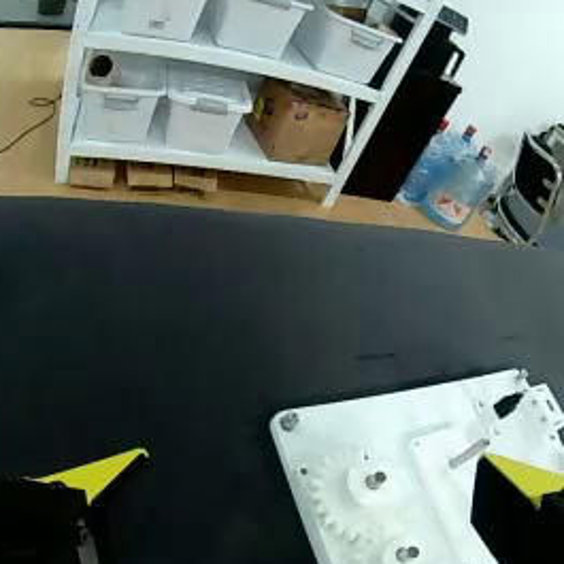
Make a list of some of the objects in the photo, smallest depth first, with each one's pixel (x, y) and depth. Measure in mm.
1. white plastic gear: [339, 513], 260 mm
2. white storage shelf: [105, 35], 1051 mm
3. office chair: [535, 181], 1171 mm
4. clear plastic storage bin: [122, 109], 1273 mm
5. clear plastic storage bin: [339, 45], 1357 mm
6. clear plastic storage bin: [207, 107], 1377 mm
7. brown cardboard box: [288, 122], 1566 mm
8. white storage shelf: [243, 154], 1606 mm
9. large plastic water bottle: [443, 147], 2031 mm
10. large plastic water bottle: [450, 203], 2126 mm

